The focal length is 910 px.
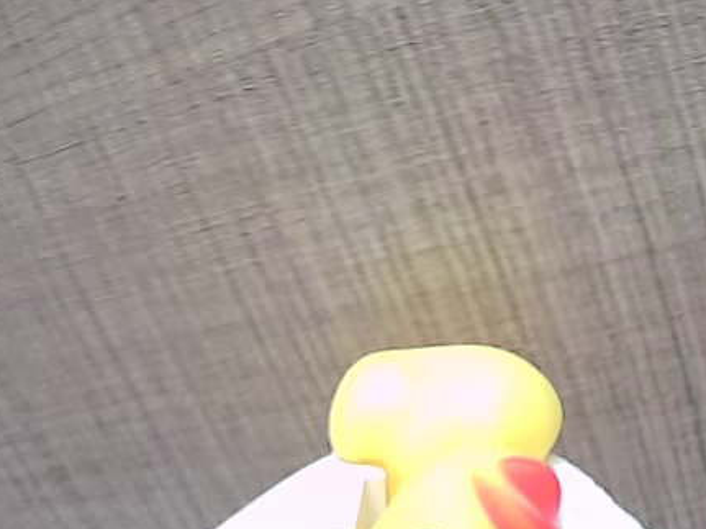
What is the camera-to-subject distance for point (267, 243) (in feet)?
0.33

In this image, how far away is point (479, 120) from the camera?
0.307 feet

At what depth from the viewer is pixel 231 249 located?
0.10 m

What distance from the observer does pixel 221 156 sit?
98mm

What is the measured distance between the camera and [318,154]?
3.83 inches

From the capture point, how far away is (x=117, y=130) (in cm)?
9.9
